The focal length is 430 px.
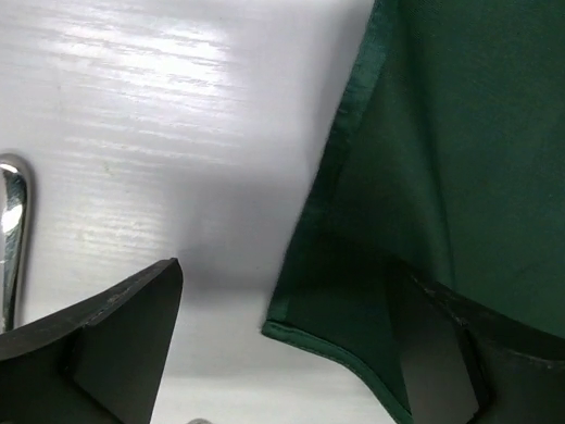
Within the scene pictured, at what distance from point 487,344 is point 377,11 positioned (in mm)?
104

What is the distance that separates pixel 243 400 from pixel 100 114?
0.124 meters

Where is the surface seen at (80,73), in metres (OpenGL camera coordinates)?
(-0.064, 0.044, -0.137)

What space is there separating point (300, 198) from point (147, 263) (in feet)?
0.200

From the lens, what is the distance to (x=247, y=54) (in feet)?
0.447

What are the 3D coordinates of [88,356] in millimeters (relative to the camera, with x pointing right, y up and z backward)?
(-39, -29, -87)

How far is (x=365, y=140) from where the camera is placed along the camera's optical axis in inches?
5.62

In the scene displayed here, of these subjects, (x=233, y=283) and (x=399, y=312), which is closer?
(x=399, y=312)

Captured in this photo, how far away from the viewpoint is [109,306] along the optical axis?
0.103 metres

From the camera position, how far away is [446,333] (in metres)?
0.090

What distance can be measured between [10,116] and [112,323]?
8.6cm

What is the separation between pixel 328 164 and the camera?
14.7 centimetres

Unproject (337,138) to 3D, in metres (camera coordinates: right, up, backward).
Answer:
(0.019, 0.025, -0.144)

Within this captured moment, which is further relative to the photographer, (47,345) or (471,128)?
(471,128)

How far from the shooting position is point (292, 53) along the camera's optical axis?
13.6 centimetres

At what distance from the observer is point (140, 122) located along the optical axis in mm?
142

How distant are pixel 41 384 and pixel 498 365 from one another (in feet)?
0.247

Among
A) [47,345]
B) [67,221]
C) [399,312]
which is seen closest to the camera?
[47,345]

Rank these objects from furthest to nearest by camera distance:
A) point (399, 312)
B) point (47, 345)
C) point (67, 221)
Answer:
point (67, 221) > point (399, 312) > point (47, 345)

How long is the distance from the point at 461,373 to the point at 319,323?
0.286ft

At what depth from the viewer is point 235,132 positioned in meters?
0.143

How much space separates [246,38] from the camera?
13.5 cm

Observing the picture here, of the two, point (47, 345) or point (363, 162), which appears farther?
point (363, 162)
